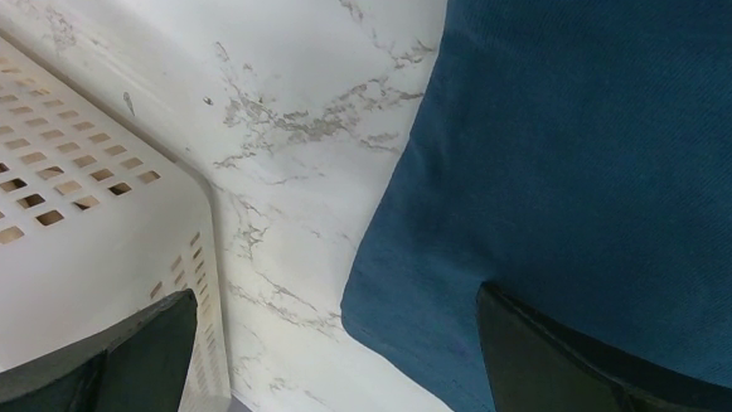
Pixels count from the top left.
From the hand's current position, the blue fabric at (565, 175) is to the right.
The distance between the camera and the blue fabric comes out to 0.109 m.
